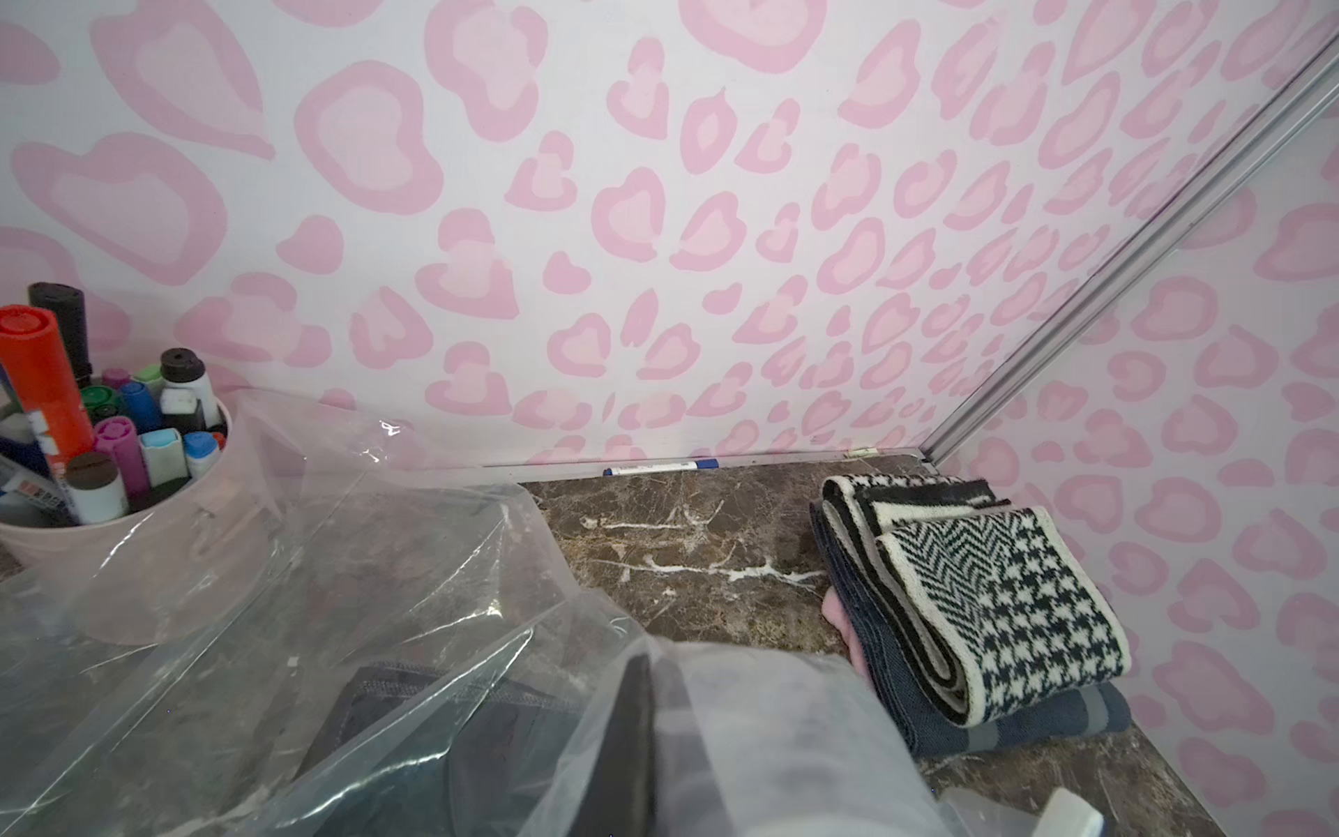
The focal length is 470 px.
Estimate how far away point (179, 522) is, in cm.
22.9
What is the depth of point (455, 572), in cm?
35.9
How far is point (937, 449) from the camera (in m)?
0.771
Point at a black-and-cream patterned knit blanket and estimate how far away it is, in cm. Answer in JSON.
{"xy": [997, 612], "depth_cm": 41.4}
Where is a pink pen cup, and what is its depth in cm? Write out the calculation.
Pixel: (114, 431)
Endpoints: (108, 418), (134, 495)
Size in pixels = √((134 − 108)² + (495 − 418)²) = 81 px
True size ≈ 3.6 cm
Depth = focal length × true size / size in pixels = 470 × 3.6 / 81 = 20.9 cm
